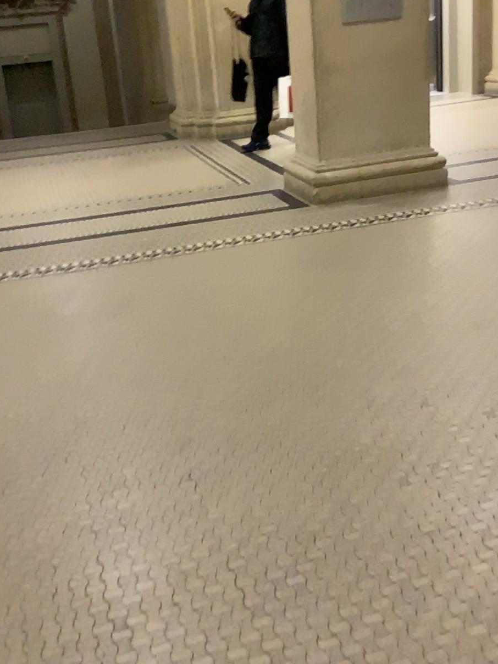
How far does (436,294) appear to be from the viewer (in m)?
4.01

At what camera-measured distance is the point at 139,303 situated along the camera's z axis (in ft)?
14.0

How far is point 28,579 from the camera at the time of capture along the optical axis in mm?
2282

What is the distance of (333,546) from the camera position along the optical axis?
2305mm

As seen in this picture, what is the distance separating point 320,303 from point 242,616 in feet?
7.11

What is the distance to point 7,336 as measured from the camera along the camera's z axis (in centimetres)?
399

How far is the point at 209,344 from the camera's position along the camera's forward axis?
371 centimetres

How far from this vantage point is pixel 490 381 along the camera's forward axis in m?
3.14

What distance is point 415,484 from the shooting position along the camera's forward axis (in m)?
2.55

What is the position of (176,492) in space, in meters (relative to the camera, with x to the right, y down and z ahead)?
(-0.22, 0.48, 2.62)

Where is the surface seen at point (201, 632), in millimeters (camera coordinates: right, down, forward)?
(-109, 686, 2035)

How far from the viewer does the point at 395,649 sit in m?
1.94

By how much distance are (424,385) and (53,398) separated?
1.39 meters

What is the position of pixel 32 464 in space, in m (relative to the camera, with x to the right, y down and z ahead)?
(-0.70, 0.43, 2.86)
